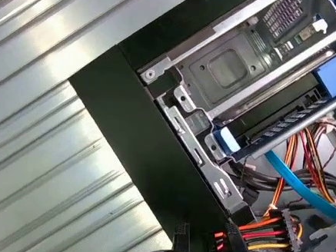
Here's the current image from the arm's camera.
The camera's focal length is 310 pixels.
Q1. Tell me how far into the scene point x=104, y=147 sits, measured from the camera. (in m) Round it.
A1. 0.36 meters.

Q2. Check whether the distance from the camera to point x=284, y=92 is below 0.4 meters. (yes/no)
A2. Yes.

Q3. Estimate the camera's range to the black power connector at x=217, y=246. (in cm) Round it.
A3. 17 centimeters.

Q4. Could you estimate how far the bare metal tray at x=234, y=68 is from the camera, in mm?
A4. 340 millimeters.

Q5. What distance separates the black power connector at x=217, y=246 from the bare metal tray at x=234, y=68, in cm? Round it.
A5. 22 centimeters.

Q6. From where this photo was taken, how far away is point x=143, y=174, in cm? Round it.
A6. 18 centimeters.

